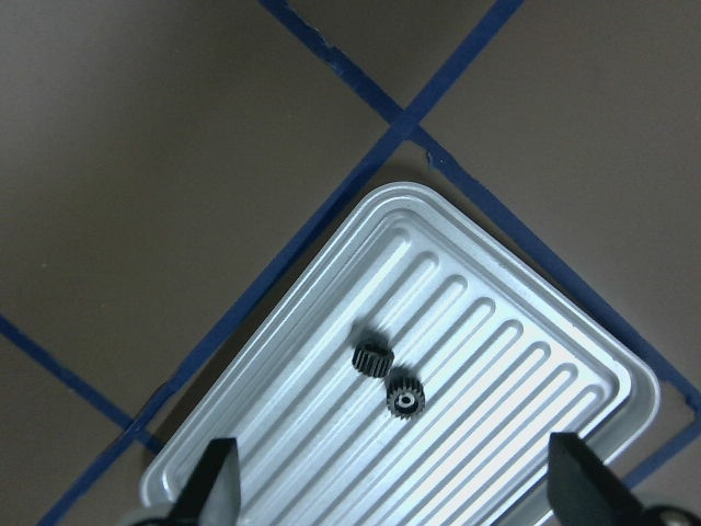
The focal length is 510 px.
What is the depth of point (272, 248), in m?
0.28
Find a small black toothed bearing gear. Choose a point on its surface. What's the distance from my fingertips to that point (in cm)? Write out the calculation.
Where the fingertips would meet: at (390, 446), depth ≈ 16.0 cm
Small black toothed bearing gear: at (405, 391), depth ≈ 27.9 cm
Forward = object depth - fingertip depth = 27.9 - 16.0 = 11.9 cm
Right of the fingertips ≈ 1.7 cm
Down from the fingertips ≈ 1.3 cm
Total distance = sqrt(forward^2 + right^2 + down^2) = sqrt(11.9^2 + 1.7^2 + 1.3^2) = 12.1 cm
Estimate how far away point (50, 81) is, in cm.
26.4
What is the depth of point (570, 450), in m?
0.13
